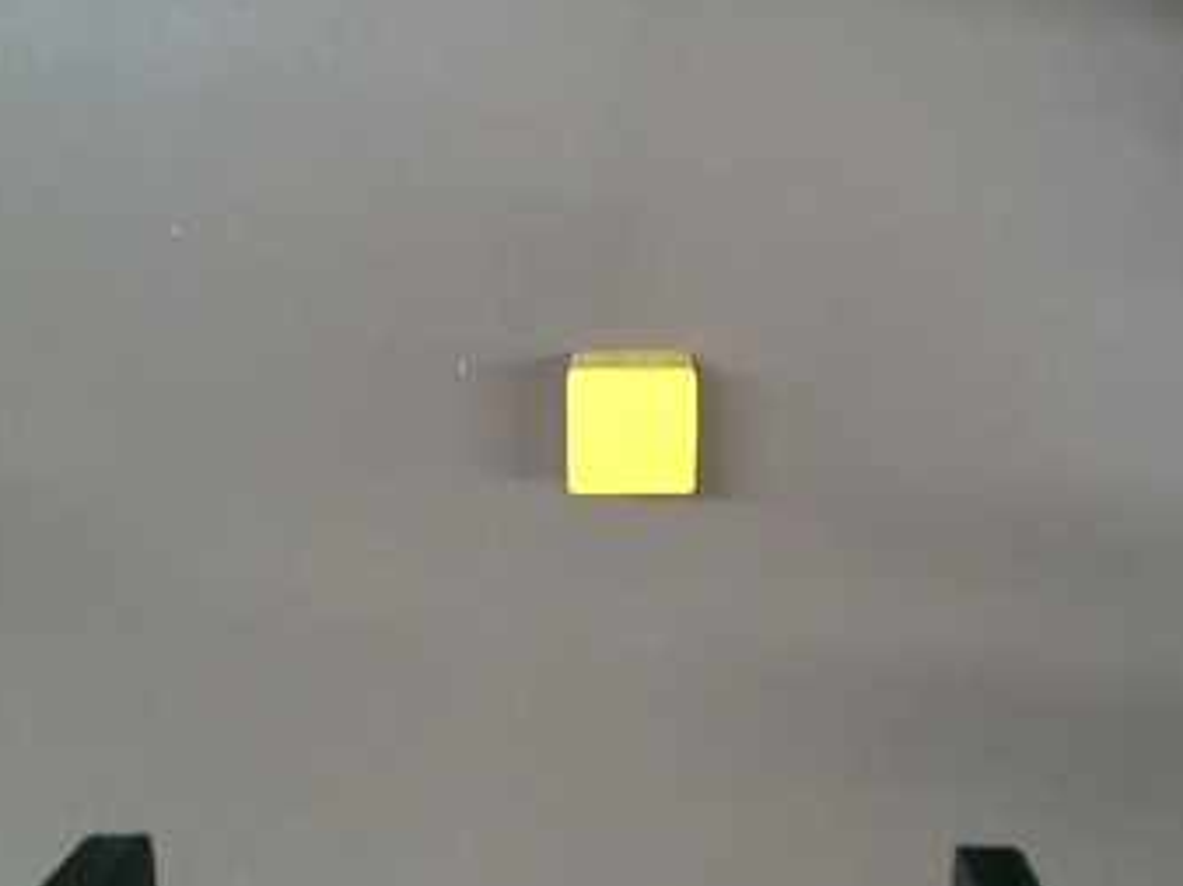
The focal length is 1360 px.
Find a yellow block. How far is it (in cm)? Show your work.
Pixel: (635, 400)
Edge pixels: (633, 351), (633, 495)
Apparent span = 495 - 351 = 144 px
Actual span ≈ 5.6 cm
Depth = focal length · actual span / apparent span = 1360 · 5.6 / 144 = 52.9 cm
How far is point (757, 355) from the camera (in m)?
0.57
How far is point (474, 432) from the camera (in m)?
0.57
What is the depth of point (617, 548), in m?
0.58
